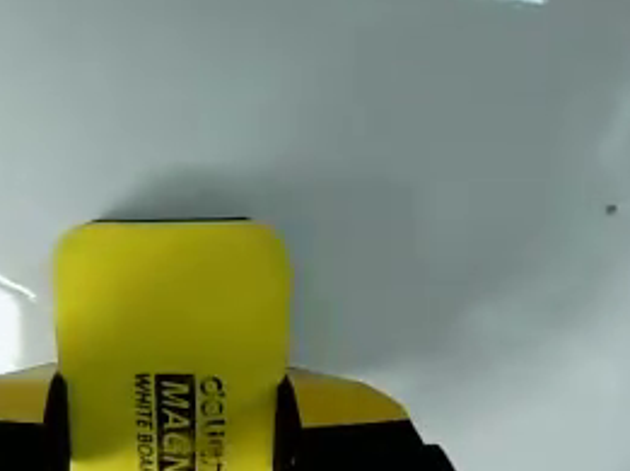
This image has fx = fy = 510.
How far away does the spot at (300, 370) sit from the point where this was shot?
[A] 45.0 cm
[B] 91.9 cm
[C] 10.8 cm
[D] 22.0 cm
[C]

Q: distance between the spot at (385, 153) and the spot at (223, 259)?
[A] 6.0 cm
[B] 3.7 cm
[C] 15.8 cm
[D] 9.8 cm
[A]

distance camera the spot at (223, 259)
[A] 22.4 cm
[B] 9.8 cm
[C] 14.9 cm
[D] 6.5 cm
[B]

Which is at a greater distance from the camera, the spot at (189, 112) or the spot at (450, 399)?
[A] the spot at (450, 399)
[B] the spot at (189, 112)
[A]

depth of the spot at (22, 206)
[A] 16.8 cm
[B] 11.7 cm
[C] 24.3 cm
[B]

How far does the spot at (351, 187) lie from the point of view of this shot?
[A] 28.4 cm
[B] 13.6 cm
[B]

